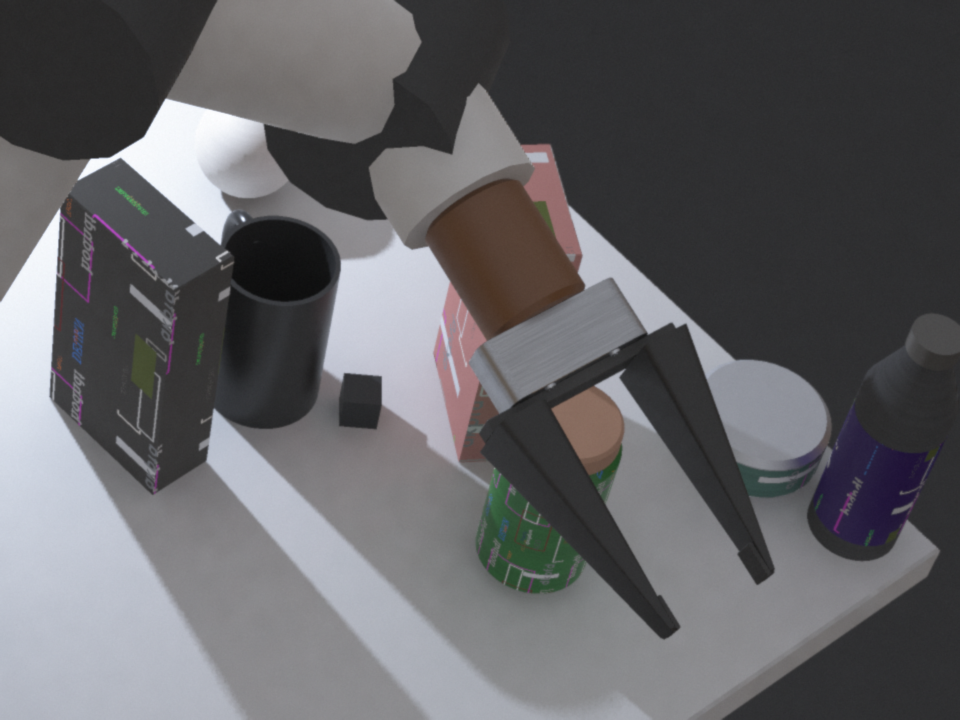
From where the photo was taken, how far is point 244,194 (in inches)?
60.31

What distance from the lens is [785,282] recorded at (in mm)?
2824

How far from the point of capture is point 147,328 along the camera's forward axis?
1.303 metres

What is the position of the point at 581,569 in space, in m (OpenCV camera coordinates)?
(0.057, 0.118, 1.391)

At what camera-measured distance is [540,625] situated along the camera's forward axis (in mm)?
1377

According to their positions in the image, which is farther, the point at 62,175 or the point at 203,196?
the point at 203,196

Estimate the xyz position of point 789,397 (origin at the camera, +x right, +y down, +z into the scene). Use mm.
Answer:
(185, 22, 1474)

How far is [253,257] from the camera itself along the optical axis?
1.419 metres

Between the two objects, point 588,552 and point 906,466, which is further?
point 906,466

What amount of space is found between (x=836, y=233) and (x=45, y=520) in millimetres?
1678

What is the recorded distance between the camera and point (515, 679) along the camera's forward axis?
1.350 m

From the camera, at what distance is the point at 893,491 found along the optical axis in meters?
1.397

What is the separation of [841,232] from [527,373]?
1.892 meters

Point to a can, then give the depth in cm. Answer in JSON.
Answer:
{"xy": [771, 425], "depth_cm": 145.7}

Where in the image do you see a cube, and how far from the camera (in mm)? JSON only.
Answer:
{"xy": [360, 401], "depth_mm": 1433}

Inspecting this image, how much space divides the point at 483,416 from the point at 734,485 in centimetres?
37.4

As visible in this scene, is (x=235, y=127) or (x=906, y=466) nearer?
(x=906, y=466)

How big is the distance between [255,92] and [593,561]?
0.249 m

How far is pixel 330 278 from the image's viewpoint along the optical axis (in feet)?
4.601
